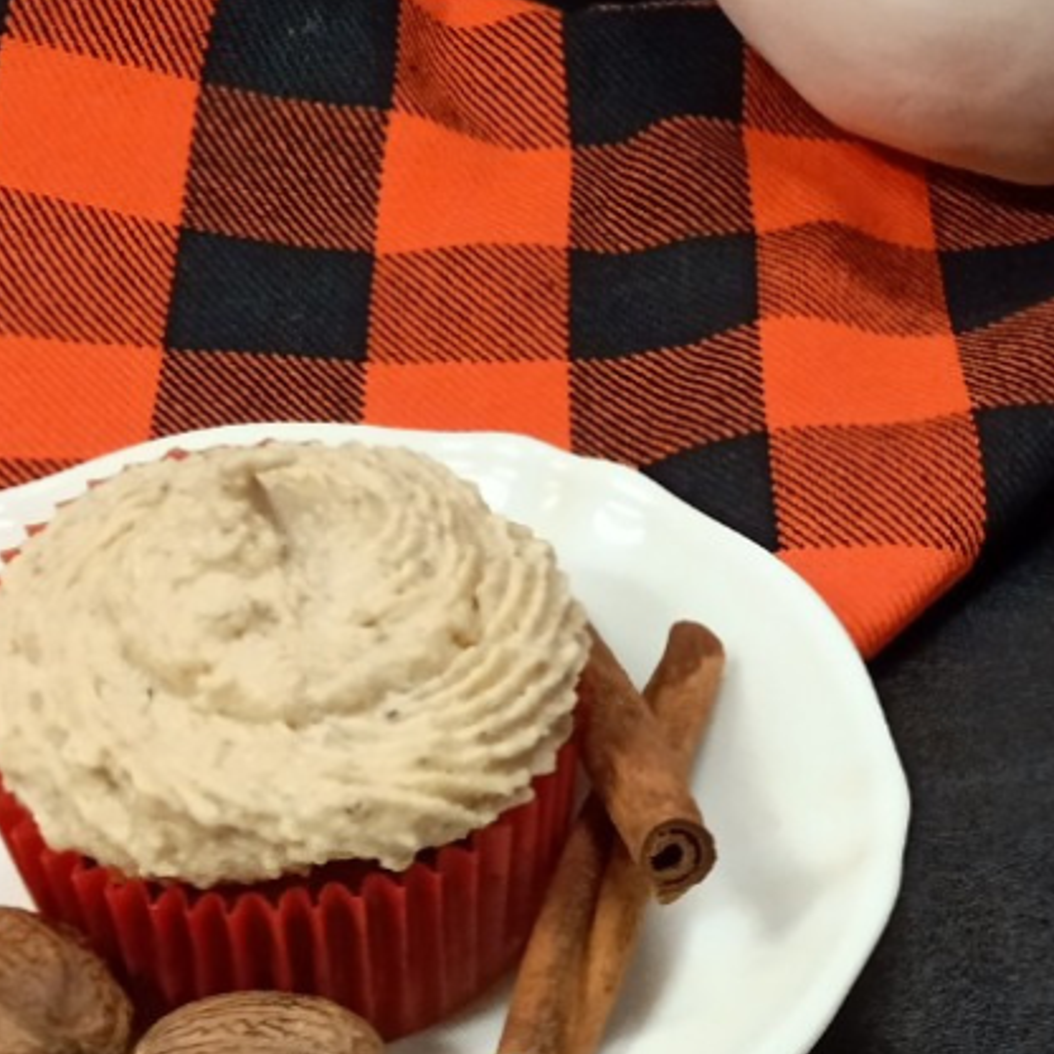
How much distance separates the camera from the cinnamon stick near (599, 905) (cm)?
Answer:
That's 40.2 cm.
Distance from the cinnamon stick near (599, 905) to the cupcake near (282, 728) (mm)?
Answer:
Looks like 43 mm.
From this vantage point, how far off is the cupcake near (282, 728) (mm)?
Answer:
Depth: 380 mm.
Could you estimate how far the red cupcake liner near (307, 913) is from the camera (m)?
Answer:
Close to 0.382 m.
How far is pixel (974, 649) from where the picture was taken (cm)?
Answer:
Maybe 46.2 cm.
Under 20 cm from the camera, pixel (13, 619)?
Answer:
No
